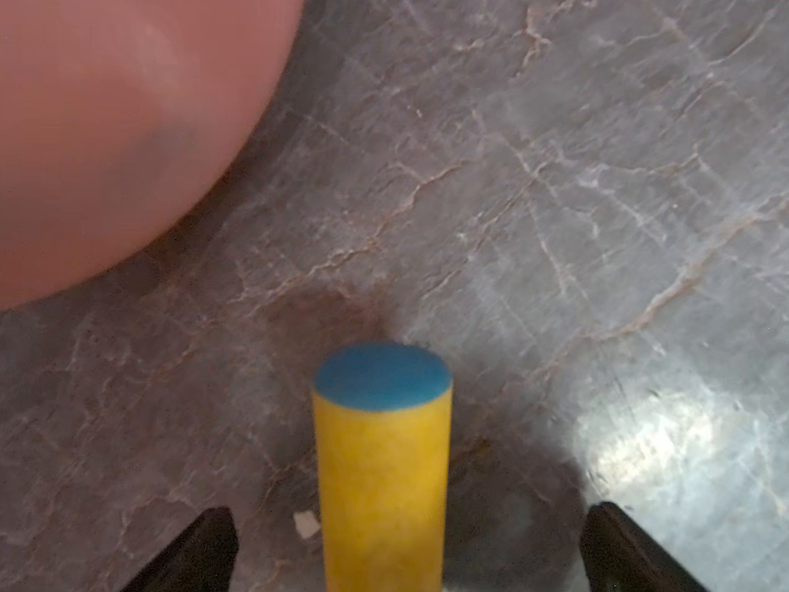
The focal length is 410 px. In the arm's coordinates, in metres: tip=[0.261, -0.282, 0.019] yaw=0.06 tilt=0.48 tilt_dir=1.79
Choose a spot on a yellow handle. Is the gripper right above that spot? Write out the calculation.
Yellow handle: pixel (378, 530)
Going straight down, the gripper lands at: (409, 524)
Offset right in the picture: about -0.003 m
Offset up in the picture: about 0.011 m
Picture right, in the arm's axes = (cos(yaw), sin(yaw)) = (cos(0.06), sin(0.06)) = (0.998, 0.060)
Picture up, in the arm's axes = (-sin(yaw), cos(yaw)) = (-0.060, 0.998)
Move = offset right * picture right + offset up * picture up = -0.003 * (0.998, 0.060) + 0.011 * (-0.060, 0.998) = (-0.004, 0.011) m
Goal = tip + move = (0.261, -0.282) + (-0.004, 0.011) = (0.257, -0.271) m
Length of the move = sqrt((-0.004)^2 + 0.011^2) = 0.012 m
Lined up (within 0.02 m)? 0.012 < 0.02, so yes
